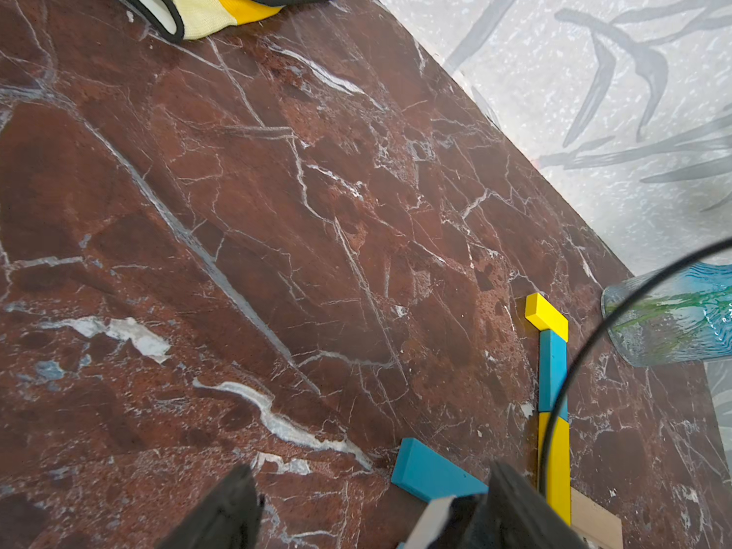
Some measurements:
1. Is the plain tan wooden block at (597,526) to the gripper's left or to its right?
Right
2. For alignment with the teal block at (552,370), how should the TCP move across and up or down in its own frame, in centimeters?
Right 19.8 cm, down 14.3 cm
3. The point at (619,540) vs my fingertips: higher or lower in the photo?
Lower
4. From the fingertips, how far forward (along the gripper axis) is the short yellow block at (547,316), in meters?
0.268 m
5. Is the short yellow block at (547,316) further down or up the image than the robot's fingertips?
Up
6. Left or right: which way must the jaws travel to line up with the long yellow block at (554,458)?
Right
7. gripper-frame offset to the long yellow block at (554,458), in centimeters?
Right 17.6 cm, down 18.6 cm, forward 15.1 cm
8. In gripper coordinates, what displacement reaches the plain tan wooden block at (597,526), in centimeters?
Right 22.1 cm, down 24.6 cm, forward 12.7 cm
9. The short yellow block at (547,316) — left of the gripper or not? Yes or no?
No
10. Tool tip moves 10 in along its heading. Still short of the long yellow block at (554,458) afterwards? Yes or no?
No
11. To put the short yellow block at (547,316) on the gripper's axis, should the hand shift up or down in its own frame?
Down
